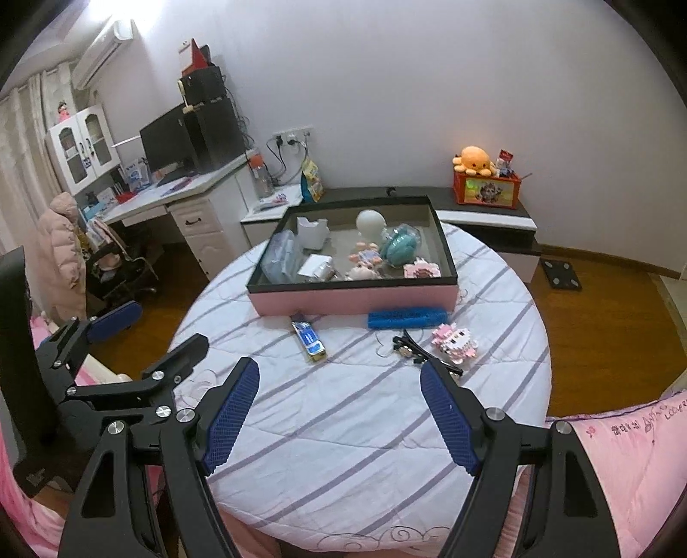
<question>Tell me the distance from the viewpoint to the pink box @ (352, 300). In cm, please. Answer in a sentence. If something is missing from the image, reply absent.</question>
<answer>Along the camera's viewing axis, the pink box @ (352, 300) is 34 cm out.</answer>
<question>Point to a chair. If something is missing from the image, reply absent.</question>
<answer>(123, 267)</answer>
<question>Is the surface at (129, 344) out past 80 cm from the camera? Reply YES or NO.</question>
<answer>YES</answer>
